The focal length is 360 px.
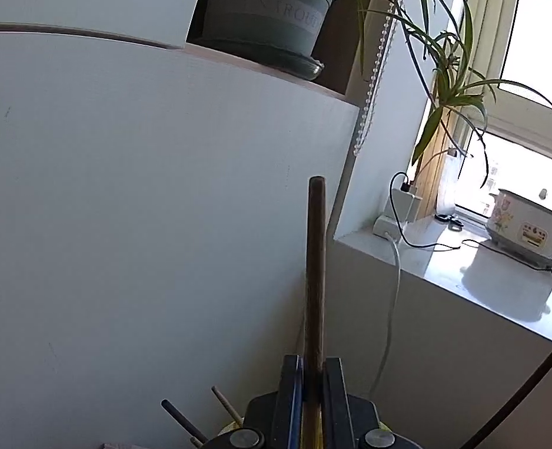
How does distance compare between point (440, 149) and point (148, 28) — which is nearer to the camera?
point (148, 28)

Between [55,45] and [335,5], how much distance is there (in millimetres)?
407

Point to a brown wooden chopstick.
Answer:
(315,280)

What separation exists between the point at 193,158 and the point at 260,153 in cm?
8.4

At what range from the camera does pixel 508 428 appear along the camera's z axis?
0.39m

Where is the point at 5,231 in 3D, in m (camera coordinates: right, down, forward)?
(-0.162, -0.002, 0.173)

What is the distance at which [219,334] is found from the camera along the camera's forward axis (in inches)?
15.81

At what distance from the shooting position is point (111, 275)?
254 millimetres

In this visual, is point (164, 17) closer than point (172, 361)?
Yes

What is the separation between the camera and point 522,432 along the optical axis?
37.6 centimetres

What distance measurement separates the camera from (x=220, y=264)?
36.1 cm

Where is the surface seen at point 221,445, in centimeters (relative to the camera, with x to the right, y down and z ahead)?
(-1.3, 4.9, 7.0)

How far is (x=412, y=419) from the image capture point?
0.48m

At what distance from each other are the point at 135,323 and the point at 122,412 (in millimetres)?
103

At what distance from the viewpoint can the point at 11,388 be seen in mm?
193

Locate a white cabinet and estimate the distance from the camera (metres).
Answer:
(42, 228), 0.195 metres

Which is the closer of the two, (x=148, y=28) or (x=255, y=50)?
(x=148, y=28)

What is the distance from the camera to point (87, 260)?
232 mm

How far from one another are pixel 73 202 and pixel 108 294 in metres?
0.08
